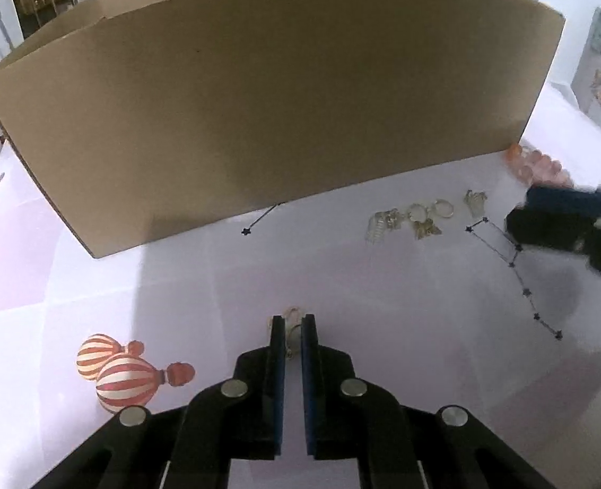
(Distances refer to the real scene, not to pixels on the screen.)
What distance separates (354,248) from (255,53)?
0.323 ft

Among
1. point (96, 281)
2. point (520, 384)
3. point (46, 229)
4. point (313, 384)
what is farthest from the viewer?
point (46, 229)

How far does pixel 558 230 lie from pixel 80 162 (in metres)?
0.201

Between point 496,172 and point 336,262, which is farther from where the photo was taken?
point 496,172

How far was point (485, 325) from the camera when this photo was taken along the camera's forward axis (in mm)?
130

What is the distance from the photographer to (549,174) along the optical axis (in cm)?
19.0

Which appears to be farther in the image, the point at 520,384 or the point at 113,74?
the point at 520,384

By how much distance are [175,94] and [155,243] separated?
0.085m

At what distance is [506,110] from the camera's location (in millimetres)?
168

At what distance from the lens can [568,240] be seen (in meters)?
0.102

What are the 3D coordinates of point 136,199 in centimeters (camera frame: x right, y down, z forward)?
(-7.5, -2.1, 13.5)

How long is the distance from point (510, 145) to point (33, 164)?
291 millimetres

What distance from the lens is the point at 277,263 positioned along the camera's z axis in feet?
0.502

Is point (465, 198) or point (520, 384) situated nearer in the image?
point (520, 384)

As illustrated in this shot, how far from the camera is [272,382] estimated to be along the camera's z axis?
8.3 cm

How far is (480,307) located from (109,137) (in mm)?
177

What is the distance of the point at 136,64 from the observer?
0.088 m

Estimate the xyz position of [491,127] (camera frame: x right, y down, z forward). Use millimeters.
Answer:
(126, -77, 178)

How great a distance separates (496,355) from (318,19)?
6.11 inches

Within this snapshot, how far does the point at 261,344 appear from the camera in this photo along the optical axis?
0.129m

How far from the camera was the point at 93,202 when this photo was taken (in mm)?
126

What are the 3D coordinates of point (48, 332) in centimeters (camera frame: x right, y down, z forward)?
(-13.2, 4.6, 12.9)

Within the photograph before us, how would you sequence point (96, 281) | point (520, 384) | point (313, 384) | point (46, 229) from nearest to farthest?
point (313, 384), point (520, 384), point (96, 281), point (46, 229)
